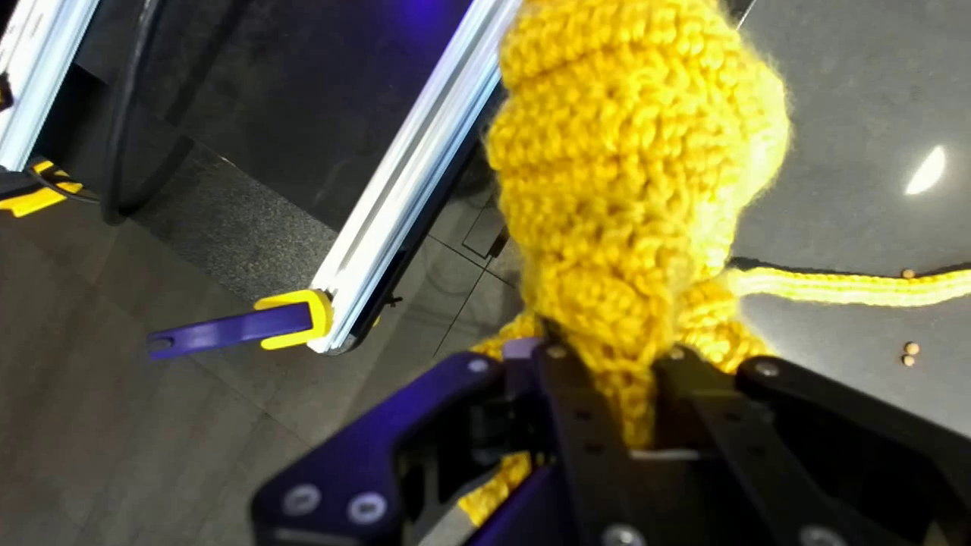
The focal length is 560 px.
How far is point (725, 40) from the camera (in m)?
0.13
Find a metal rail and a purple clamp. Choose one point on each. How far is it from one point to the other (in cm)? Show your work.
Metal rail: at (413, 178), depth ~ 29.6 cm
Purple clamp: at (235, 332), depth ~ 28.0 cm
Offset across the image ~ 11.8 cm
Depth offset = 29.6 - 28.0 = 1.6 cm
Distance = sqrt(offset across the image**2 + depth offset**2) = sqrt(11.8**2 + 1.6**2) = 11.9 cm
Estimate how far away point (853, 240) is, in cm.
28.9
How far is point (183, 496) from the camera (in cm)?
148.9
